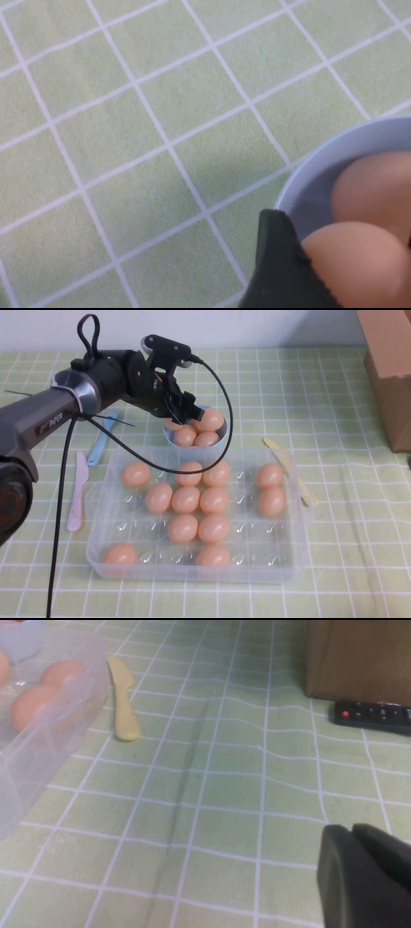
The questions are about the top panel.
How far is the surface at [396, 93] to the surface at [248, 66]? No need to be exact. Spell it out. three inches
Find the distance between the surface at [242, 184] and the camera. No need to be exact. Spell it out. eight inches
So how far away from us is the surface at [234, 291] in this picture? No need to be exact. Spell it out. eight inches
